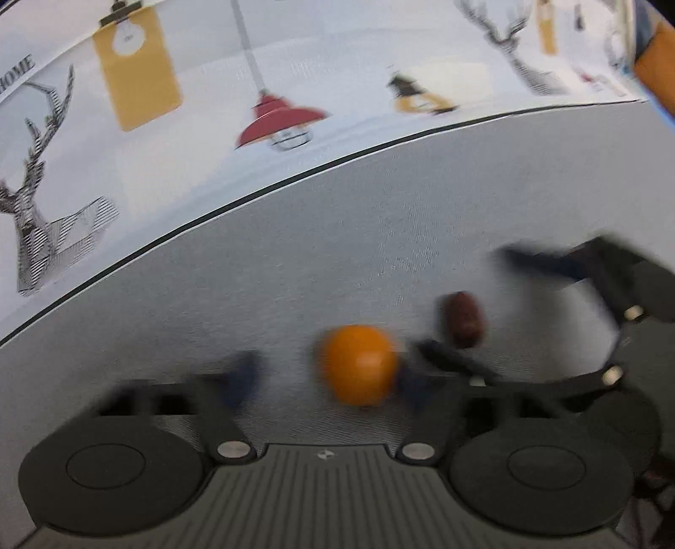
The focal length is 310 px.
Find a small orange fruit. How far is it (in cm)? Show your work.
Location: (359, 365)
Edge pixels: (354, 324), (363, 406)
Size in pixels = √((363 - 354)² + (406 - 324)²) = 82 px
Real size ≈ 3.9 cm
Depth = focal length · real size / size in pixels = 310 · 3.9 / 82 = 14.7 cm
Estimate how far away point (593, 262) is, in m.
0.132
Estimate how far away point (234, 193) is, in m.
0.205
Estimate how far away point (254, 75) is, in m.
0.228
